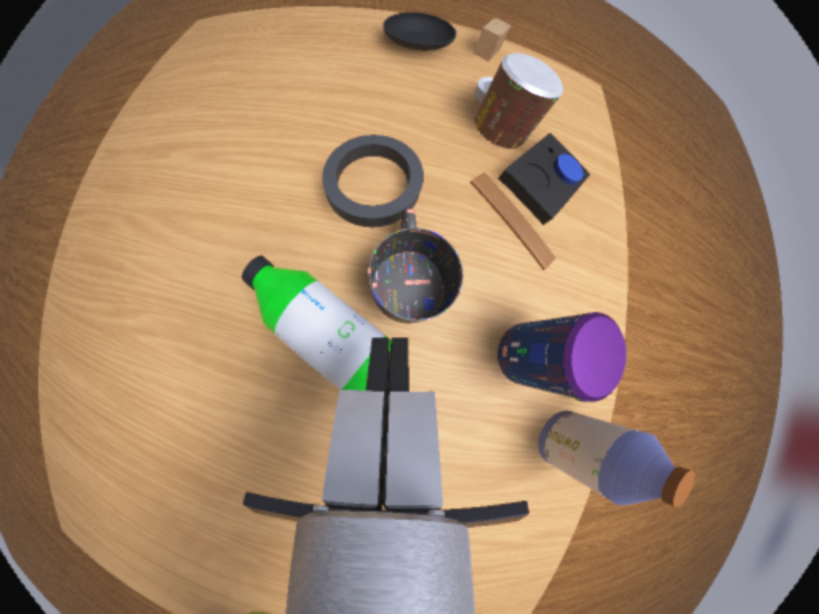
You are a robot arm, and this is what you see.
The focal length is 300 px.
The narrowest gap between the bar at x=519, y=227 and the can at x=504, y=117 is 0.050 m.
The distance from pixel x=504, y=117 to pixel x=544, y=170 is 0.081 m.
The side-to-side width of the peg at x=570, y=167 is 0.039 m.
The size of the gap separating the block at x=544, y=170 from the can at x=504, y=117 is 0.012 m.
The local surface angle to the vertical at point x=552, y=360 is 0 deg.
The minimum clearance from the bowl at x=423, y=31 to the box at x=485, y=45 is 0.034 m.
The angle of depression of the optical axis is 80 deg.
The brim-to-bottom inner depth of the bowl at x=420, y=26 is 0.028 m.
